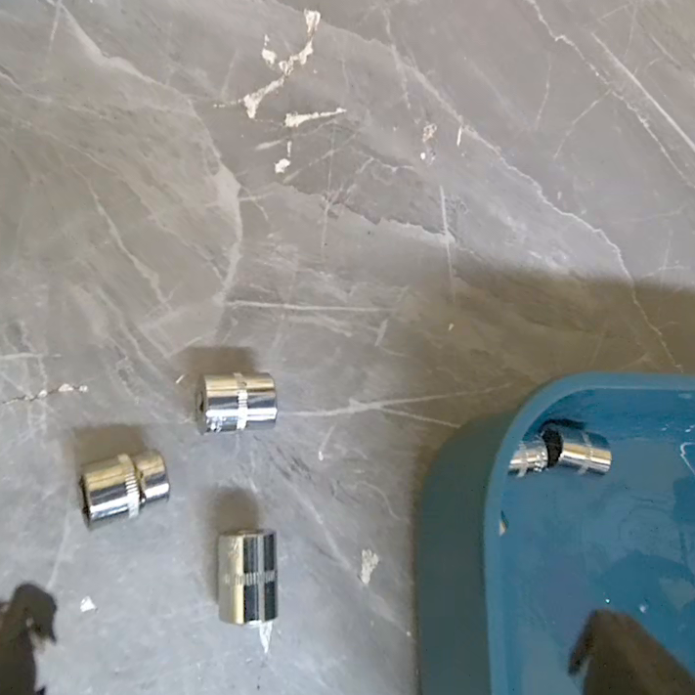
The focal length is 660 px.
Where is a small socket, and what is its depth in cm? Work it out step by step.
Pixel: (125, 481)
Edges: (82, 495), (167, 476)
Span in the image = sqrt((167 - 82)^2 + (495 - 476)^2) = 87 px
True span ≈ 2.5 cm
Depth = focal length * true span / span in the image = 660 * 2.5 / 87 = 19.0 cm
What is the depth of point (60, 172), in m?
0.235
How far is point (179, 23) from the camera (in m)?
0.265
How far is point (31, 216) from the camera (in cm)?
22.8
